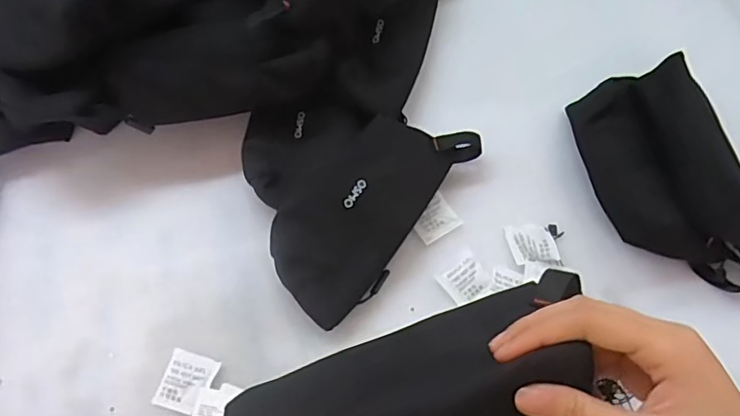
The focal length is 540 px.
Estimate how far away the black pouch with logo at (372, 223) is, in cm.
45.3
